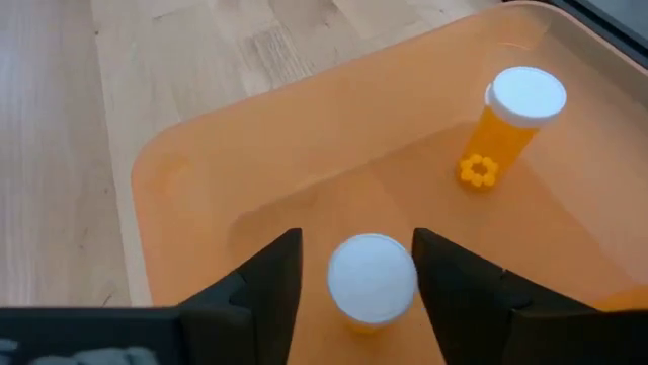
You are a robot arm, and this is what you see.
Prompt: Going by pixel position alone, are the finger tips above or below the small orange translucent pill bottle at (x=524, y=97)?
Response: below

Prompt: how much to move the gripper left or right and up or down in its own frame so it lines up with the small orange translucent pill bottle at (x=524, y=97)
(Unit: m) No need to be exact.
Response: 0.06 meters to the right, then 0.04 meters up

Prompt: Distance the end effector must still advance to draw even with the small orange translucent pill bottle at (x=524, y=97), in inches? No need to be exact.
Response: 1 inch

